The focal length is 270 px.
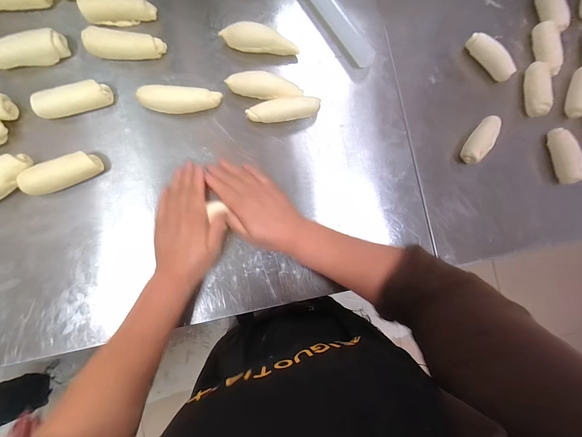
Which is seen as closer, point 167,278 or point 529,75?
point 167,278

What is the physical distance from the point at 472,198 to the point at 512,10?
0.359m

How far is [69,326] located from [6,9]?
448mm

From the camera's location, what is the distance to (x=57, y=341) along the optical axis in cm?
35.0

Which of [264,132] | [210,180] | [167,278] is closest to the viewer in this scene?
[167,278]

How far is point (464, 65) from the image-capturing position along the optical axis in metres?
0.472

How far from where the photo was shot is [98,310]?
0.363 m

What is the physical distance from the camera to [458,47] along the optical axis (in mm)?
462

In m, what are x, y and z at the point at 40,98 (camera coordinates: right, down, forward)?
(-0.327, -0.156, 0.354)

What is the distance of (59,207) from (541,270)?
27.72 inches

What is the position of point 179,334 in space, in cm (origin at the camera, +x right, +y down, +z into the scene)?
(-49.0, 50.7, 118.9)

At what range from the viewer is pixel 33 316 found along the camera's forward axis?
351 millimetres

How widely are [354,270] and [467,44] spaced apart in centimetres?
44.7

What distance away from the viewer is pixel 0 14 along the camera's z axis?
38.4cm

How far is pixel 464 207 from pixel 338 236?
0.812 ft

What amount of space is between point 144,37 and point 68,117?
0.509 ft

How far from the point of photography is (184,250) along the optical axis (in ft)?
1.116

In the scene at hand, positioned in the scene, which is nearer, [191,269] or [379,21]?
[191,269]

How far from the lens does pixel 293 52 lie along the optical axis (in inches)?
16.82

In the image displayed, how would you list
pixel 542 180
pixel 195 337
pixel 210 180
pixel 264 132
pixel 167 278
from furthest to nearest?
1. pixel 195 337
2. pixel 542 180
3. pixel 264 132
4. pixel 210 180
5. pixel 167 278

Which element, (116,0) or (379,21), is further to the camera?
(379,21)

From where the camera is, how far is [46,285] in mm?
357

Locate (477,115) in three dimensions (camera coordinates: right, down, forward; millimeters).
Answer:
(315, -174, 459)
